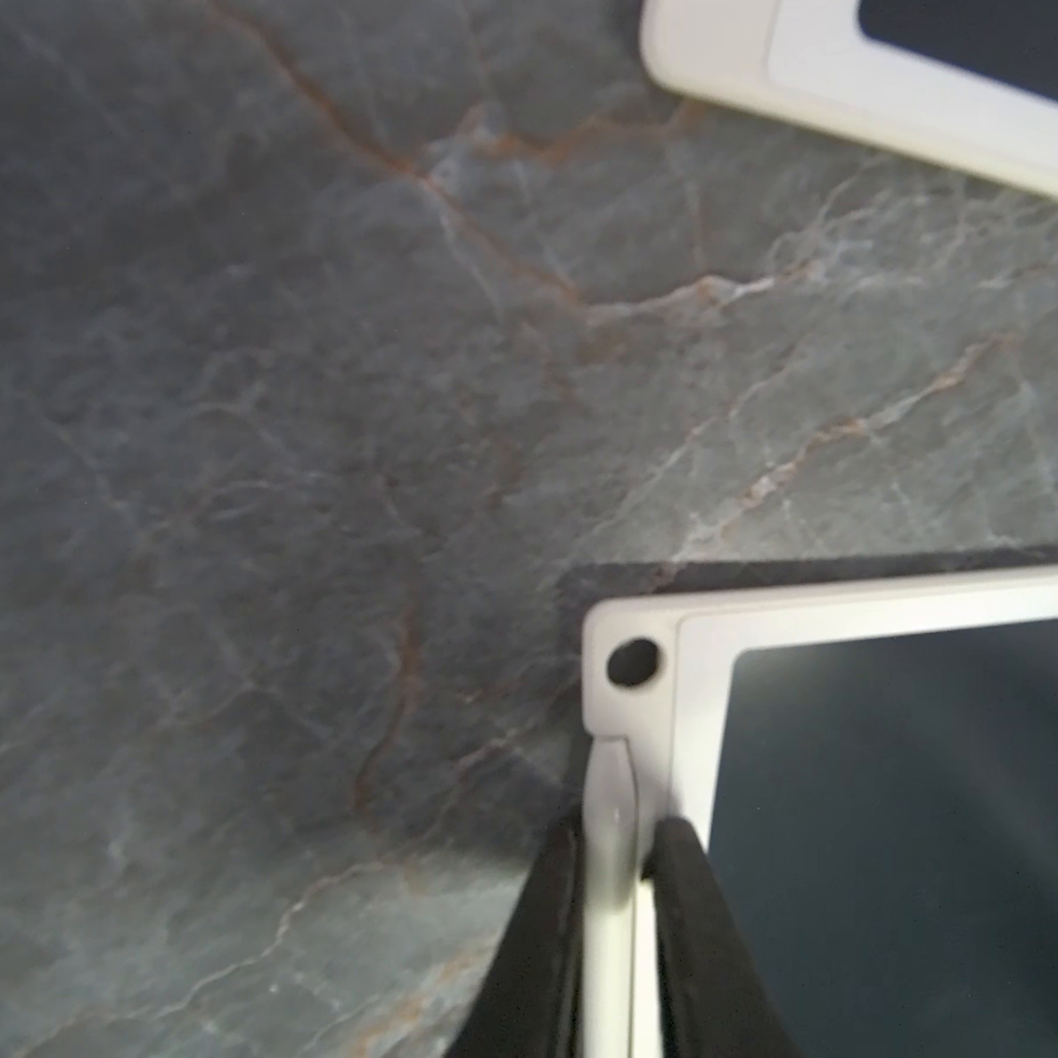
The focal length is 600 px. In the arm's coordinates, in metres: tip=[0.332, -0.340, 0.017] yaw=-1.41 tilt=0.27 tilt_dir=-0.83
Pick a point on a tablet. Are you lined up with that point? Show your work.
Tablet: pixel (951, 855)
Where the gripper would land: (600, 854)
Gap right in the image ≈ 0.063 m
Gap up in the image ≈ -0.011 m
Image right, in the arm's axes = (cos(yaw), sin(yaw)) = (cos(-1.41), sin(-1.41)) = (0.160, -0.987)
Image up, in the arm's axes = (-sin(yaw), cos(yaw)) = (0.987, 0.160)
Move = gap right × image right + gap up × image up = 0.063 × (0.160, -0.987) + (-0.011) × (0.987, 0.160) = (-0.001, -0.064) m
New position = tip + move = (0.332, -0.340) + (-0.001, -0.064) = (0.331, -0.404) m
Length of the move = √((-0.001)² + (-0.064)²) = 0.064 m
Lined up (within 0.02 m)? 0.064 ≥ 0.02, so no
